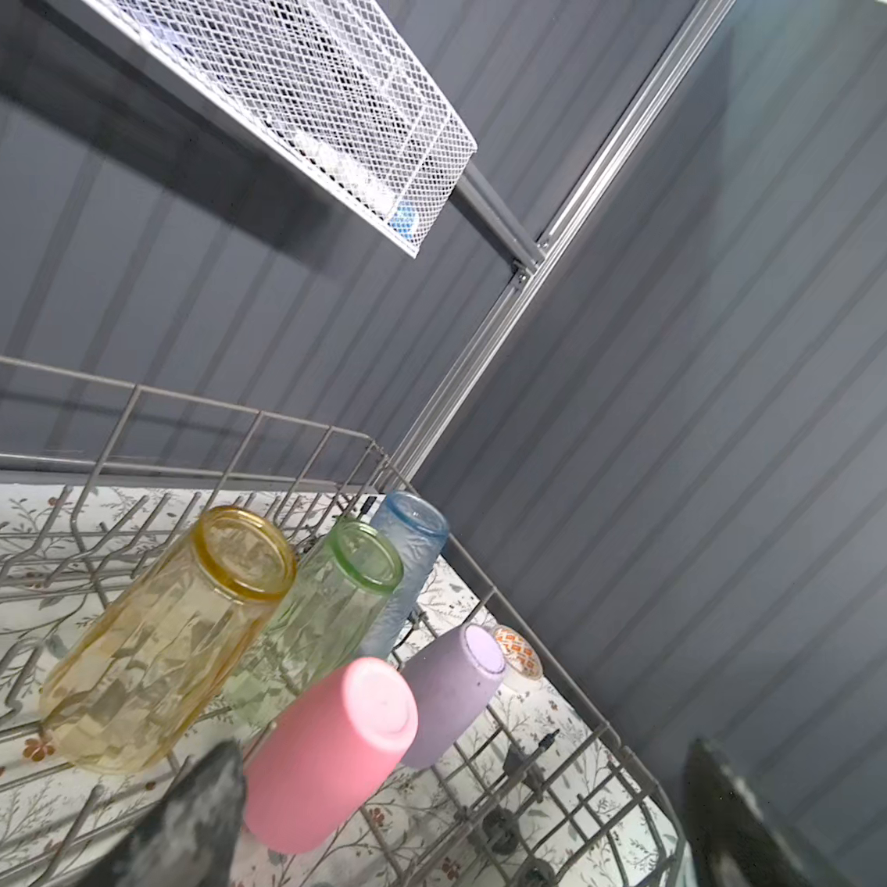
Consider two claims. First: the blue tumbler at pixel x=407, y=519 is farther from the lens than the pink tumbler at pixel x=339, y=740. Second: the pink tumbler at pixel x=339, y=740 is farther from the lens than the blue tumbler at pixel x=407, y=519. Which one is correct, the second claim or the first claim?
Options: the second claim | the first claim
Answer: the first claim
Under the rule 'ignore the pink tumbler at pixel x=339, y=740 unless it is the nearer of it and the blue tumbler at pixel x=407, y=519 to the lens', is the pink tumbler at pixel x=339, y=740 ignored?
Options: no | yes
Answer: no
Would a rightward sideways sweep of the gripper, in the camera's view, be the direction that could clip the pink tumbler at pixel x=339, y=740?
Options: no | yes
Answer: no
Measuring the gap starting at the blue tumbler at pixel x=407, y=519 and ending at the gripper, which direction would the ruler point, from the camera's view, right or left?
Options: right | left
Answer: right
